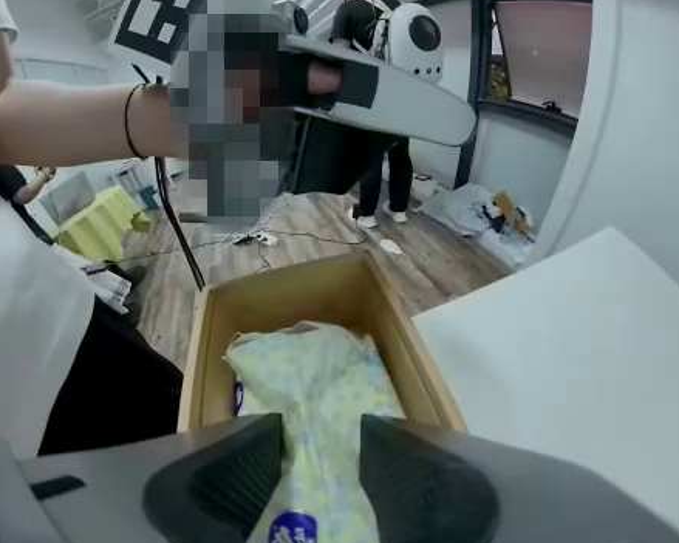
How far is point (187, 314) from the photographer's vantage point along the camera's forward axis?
1.303 meters

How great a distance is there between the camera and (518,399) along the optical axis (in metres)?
0.167

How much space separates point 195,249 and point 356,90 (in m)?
2.112

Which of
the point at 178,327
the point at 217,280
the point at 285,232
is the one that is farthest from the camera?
the point at 285,232

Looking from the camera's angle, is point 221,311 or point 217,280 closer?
point 221,311

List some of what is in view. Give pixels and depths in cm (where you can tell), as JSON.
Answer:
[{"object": "open wooden box", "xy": [201, 351], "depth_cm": 13.2}, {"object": "pale yellow tissue pack", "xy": [316, 406]}]

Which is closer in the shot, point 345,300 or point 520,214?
point 345,300

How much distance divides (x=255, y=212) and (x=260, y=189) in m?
0.018

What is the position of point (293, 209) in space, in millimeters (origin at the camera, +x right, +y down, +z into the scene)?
(-416, -570, 2087)

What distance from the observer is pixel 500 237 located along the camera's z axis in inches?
55.83

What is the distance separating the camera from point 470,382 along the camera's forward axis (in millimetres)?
186

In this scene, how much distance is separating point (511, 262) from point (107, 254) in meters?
2.607

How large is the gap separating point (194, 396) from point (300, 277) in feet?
0.365

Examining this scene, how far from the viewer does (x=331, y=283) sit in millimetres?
184

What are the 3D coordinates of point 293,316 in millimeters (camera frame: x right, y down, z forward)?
(-41, 39, 198)

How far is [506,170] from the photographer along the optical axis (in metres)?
1.485

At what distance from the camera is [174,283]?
1537mm

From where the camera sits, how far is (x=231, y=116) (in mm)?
101
